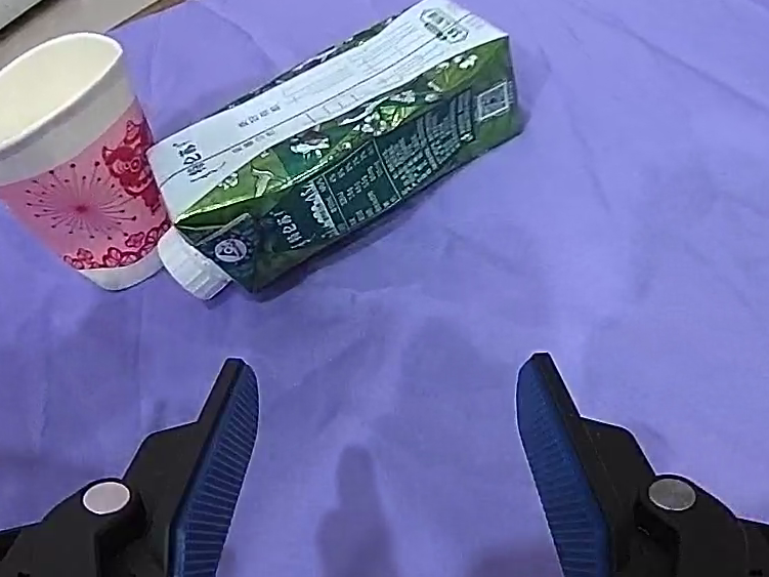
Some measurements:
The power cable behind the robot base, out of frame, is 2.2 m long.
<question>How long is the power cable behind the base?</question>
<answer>The power cable is 2.2 m long.</answer>
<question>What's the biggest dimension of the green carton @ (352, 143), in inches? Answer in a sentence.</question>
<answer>The estimate for the length of the green carton @ (352, 143) is 5.2 inches.</answer>
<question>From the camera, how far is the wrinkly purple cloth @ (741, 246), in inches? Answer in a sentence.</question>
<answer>The range from the camera to the wrinkly purple cloth @ (741, 246) is 6.8 inches.</answer>
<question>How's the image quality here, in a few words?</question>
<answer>Slightly soft and grainy, but usable</answer>
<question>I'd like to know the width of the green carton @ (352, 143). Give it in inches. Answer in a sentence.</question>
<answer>In reality, the green carton @ (352, 143) is 2.4 inches wide.</answer>
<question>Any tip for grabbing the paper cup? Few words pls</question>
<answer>Grip gently, it crushes easily</answer>
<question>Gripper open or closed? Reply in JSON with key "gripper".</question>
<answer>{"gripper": "open"}</answer>
